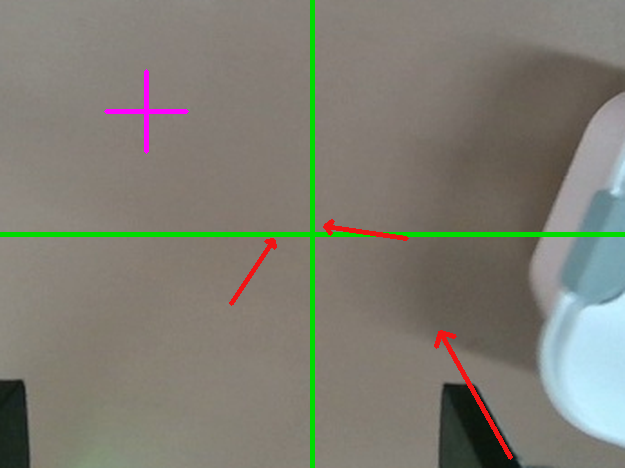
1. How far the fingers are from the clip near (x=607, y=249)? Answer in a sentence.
That's about 31.3 centimetres.
